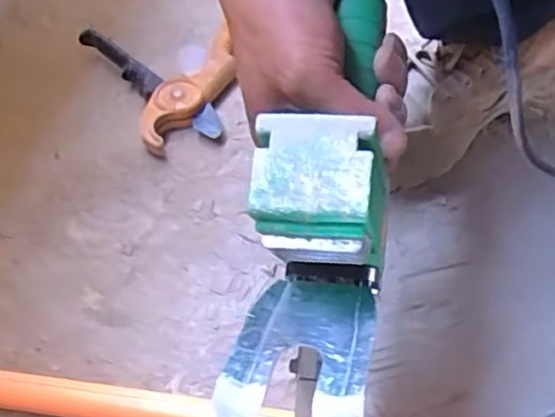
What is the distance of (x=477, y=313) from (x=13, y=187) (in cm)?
42.7

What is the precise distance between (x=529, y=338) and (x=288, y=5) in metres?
0.288

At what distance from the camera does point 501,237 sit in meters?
0.524

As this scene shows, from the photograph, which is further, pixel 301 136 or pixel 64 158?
pixel 64 158

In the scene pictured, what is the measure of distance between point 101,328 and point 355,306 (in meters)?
0.266

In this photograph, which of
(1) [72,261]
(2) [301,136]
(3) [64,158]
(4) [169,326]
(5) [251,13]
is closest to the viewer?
(2) [301,136]

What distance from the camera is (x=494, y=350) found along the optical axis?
1.480ft

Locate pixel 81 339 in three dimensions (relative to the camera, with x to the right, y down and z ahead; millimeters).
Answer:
(-148, 100, 494)

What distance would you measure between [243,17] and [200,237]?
242 mm

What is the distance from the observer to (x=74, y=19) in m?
0.815

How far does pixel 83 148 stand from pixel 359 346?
1.431 feet

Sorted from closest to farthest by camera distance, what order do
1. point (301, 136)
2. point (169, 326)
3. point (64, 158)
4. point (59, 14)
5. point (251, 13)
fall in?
point (301, 136), point (251, 13), point (169, 326), point (64, 158), point (59, 14)

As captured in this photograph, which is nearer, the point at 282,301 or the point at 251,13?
the point at 282,301

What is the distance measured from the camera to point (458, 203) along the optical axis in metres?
0.539

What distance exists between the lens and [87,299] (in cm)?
52.0

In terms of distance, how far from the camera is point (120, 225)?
1.862 ft

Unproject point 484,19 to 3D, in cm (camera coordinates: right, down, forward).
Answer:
(13.5, -12.0, 44.0)

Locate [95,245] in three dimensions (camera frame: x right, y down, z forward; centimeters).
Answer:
(-15.1, 3.4, 55.9)

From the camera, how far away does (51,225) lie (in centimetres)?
57.6

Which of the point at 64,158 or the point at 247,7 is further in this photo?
the point at 64,158

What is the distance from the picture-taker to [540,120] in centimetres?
60.0

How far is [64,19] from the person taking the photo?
809mm

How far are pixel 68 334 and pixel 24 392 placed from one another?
5.6 centimetres
